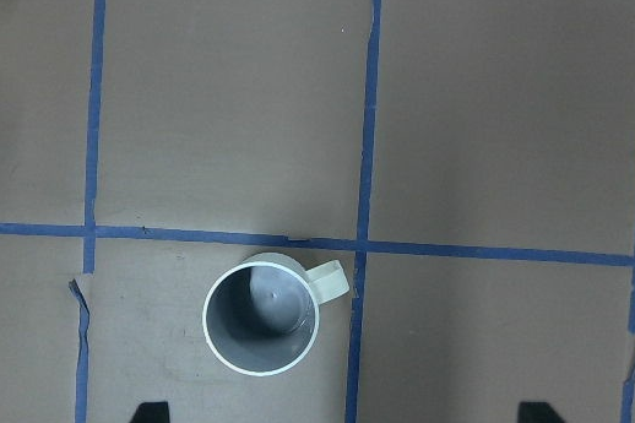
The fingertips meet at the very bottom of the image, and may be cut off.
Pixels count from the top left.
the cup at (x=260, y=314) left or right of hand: left
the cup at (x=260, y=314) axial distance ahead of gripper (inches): 13.3
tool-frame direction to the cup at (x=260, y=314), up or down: down
